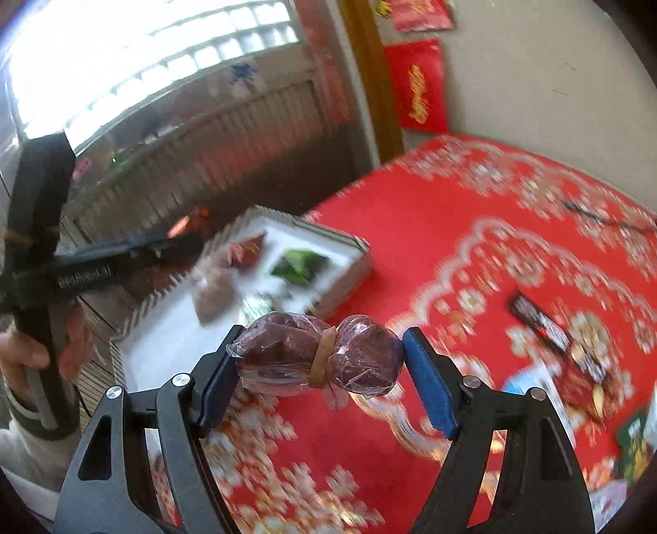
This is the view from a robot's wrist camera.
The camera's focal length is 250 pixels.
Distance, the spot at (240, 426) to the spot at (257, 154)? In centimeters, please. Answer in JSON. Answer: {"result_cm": 50}
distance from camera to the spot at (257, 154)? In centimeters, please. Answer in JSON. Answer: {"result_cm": 49}
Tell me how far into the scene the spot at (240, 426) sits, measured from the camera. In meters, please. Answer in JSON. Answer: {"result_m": 0.19}
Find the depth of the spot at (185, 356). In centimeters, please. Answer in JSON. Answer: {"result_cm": 26}
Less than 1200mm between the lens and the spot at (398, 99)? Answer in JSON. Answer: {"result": true}
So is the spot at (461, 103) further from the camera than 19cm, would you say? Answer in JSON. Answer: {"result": true}
